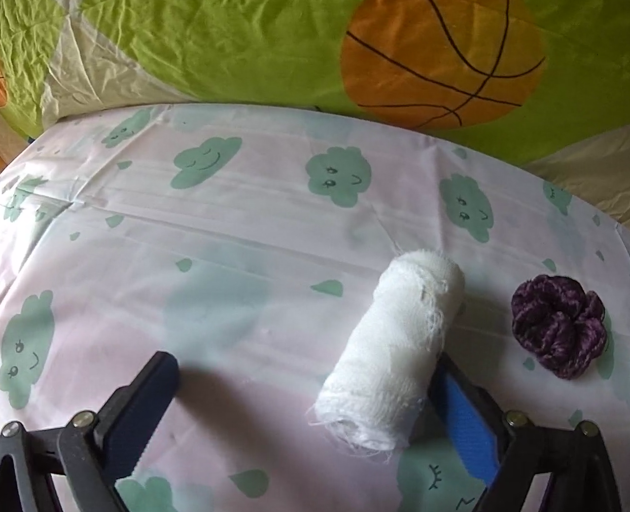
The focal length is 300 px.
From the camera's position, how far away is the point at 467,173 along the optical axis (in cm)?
21.0

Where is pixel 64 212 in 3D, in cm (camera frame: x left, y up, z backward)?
(17.8, 3.4, -15.9)

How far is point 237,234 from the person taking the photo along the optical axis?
0.155 m

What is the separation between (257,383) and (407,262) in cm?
7.6

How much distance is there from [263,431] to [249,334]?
4.1 cm

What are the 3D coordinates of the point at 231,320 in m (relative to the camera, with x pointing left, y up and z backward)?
(0.036, -0.027, -0.123)

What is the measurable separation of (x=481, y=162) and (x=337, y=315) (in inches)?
7.62

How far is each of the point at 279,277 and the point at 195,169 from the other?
0.108 m

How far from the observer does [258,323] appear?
0.123 metres

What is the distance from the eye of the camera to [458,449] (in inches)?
2.96

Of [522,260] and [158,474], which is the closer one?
[158,474]

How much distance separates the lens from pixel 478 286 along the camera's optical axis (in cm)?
14.5

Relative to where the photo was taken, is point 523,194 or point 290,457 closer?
point 290,457

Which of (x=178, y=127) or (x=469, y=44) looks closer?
(x=469, y=44)

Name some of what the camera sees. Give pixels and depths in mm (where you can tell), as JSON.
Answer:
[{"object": "purple scrunchie", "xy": [558, 330]}, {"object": "bed sheet", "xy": [221, 288], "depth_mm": 133}, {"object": "white gauze roll", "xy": [391, 352], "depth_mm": 94}]

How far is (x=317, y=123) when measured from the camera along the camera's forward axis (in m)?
0.228

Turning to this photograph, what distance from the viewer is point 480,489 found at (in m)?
0.081

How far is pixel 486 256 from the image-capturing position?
16.1cm
